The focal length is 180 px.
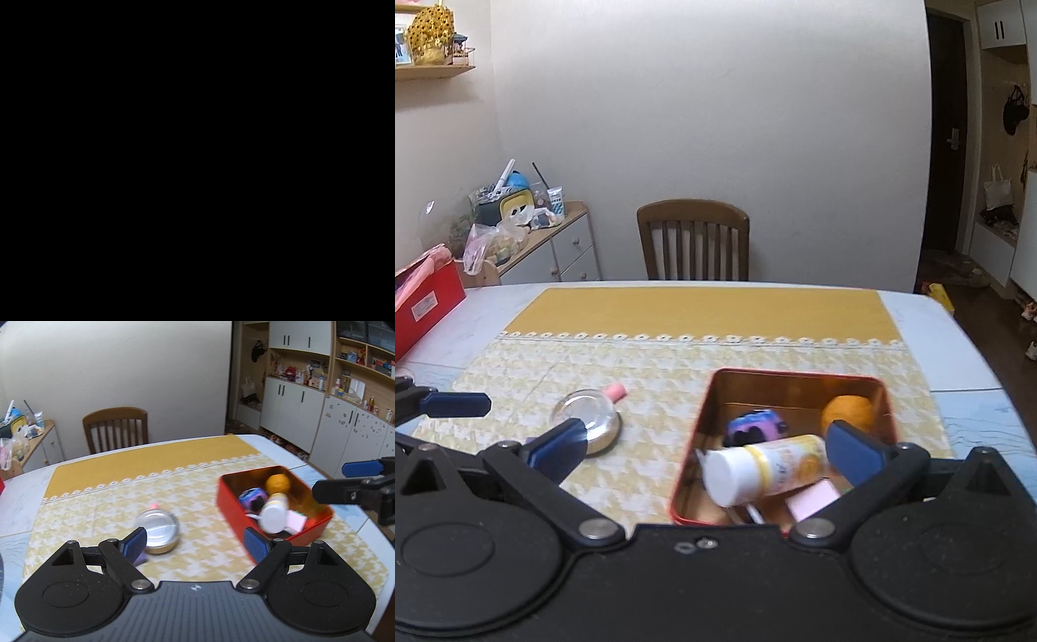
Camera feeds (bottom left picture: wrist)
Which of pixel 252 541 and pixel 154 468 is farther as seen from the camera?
pixel 154 468

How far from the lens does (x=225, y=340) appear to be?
3.464 ft

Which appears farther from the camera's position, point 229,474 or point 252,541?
point 229,474

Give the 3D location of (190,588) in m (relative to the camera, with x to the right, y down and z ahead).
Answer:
(-0.002, 0.035, 0.056)

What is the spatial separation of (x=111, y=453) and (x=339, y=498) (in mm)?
606

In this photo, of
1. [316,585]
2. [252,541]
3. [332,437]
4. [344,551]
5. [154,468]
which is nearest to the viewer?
[316,585]

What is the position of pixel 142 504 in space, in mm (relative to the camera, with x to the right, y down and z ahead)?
(-113, 40, 381)

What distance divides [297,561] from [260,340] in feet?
11.498

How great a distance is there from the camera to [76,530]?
306 mm

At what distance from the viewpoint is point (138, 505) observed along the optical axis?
0.377 metres

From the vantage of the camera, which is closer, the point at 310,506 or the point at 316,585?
the point at 316,585

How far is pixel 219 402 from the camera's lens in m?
1.360

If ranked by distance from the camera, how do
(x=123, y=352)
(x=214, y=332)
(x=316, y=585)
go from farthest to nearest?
(x=214, y=332), (x=123, y=352), (x=316, y=585)

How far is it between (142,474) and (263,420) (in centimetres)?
259.5

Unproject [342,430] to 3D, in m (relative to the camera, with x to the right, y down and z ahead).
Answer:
(1.567, -0.587, 1.445)

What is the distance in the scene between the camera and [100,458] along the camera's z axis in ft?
1.746

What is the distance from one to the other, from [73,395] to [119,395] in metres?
0.317

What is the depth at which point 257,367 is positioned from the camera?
8.424ft

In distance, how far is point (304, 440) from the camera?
1.975 metres

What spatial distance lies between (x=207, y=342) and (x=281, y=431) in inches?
67.65

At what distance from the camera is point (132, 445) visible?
3.755 feet

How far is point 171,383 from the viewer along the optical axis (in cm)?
112.4

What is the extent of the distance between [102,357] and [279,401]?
220.7 cm
